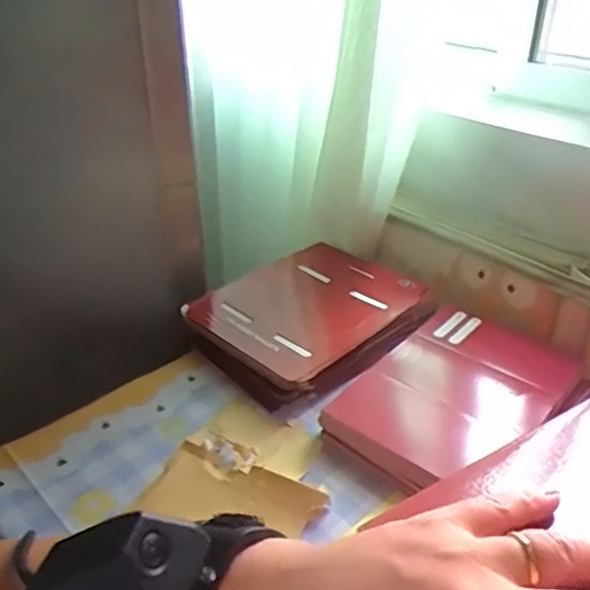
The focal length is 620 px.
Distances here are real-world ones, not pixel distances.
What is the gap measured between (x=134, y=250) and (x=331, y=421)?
405 millimetres

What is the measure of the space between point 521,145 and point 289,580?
845 millimetres

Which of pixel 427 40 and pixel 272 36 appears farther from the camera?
pixel 272 36

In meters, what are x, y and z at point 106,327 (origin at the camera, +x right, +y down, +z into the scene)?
(-0.296, 0.050, 0.970)

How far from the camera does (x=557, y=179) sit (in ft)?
3.213

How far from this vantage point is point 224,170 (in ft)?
3.567

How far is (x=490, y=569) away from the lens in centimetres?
20.8

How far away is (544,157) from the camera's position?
0.945 metres

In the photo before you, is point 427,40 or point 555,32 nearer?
point 427,40

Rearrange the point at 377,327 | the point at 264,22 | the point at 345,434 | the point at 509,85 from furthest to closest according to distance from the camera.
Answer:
the point at 264,22, the point at 509,85, the point at 377,327, the point at 345,434

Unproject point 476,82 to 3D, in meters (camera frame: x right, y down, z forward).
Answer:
(0.265, -0.311, 0.905)

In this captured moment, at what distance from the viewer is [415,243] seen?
2.668ft

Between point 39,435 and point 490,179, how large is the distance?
0.708m

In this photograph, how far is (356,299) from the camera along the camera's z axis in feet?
2.573

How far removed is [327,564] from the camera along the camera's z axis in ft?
0.707

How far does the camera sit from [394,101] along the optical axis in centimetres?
79.9

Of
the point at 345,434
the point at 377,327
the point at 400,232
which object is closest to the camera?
the point at 345,434

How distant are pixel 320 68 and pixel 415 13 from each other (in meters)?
0.567

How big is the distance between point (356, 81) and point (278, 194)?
15.73 inches

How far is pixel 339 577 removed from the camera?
0.210m

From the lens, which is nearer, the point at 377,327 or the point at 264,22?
the point at 377,327

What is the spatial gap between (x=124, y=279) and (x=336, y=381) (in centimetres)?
39.6

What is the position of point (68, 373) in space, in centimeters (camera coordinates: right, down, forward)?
(-37.2, 12.9, 101.8)
